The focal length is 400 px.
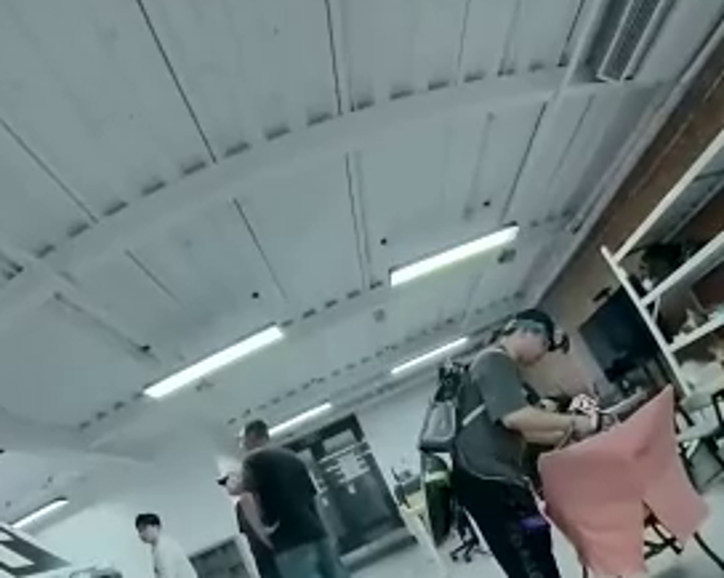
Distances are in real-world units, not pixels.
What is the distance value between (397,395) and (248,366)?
192.1cm

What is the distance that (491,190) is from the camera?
357.6 cm

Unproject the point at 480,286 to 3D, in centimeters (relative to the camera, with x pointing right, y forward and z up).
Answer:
(147.0, 496.8, 6.8)

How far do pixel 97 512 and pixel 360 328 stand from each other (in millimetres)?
4128

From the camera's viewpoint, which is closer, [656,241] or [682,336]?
[682,336]

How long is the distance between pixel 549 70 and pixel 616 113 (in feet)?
3.519

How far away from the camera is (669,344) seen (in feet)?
9.119

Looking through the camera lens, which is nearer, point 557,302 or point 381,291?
point 381,291

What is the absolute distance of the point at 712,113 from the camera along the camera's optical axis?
241.8 centimetres

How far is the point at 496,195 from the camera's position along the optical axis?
368.7 cm

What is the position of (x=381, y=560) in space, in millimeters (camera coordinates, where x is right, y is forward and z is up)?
(227, 4578, -3634)

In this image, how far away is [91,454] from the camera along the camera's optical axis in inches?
146.37

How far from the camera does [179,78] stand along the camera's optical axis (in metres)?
1.833

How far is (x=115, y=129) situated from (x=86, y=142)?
0.156 m

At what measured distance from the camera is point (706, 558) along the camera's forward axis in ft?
4.063

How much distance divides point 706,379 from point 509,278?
300.1 centimetres

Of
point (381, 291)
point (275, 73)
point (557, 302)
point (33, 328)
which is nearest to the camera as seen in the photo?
point (275, 73)

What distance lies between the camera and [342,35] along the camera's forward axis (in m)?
1.990

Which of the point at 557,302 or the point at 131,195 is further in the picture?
the point at 557,302

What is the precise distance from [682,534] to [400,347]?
14.036 feet

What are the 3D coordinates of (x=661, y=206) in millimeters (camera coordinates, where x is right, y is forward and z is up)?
(2083, 2514, 705)

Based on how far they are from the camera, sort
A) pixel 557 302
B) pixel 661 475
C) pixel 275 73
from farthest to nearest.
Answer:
pixel 557 302 > pixel 275 73 > pixel 661 475

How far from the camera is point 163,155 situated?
2.109m
